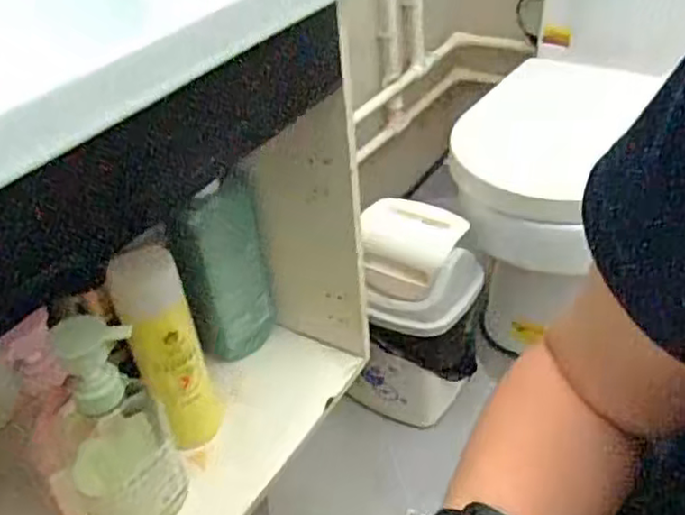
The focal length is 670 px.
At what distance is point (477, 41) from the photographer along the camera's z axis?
151.9cm

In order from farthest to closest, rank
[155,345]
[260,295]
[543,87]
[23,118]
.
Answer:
[543,87]
[260,295]
[155,345]
[23,118]

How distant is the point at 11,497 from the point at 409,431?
0.65m

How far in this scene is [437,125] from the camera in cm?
161.5

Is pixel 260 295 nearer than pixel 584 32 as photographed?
Yes

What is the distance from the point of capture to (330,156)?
1.918 ft

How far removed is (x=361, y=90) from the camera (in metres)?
1.34

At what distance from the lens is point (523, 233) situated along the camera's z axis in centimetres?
95.3

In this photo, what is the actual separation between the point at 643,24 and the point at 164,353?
101.3cm

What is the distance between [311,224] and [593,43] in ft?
2.70

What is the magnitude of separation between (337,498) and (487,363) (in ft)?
1.41

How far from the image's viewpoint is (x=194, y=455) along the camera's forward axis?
0.63 m

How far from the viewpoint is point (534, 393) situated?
355mm

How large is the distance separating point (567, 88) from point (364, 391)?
63.3 centimetres

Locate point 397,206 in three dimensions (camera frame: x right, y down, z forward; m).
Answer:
(0.085, -0.077, 1.034)

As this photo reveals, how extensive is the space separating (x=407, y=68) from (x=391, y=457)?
807mm

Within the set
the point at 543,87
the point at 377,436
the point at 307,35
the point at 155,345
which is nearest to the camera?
the point at 307,35

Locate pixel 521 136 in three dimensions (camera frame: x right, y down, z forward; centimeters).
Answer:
(33.1, -22.3, 125.8)

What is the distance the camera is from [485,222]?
96.4 centimetres

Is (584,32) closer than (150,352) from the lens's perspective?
No

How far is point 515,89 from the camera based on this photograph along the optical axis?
3.812ft

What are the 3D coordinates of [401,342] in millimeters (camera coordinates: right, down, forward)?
(89, 128, 1010)

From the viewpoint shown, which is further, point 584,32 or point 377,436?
point 584,32
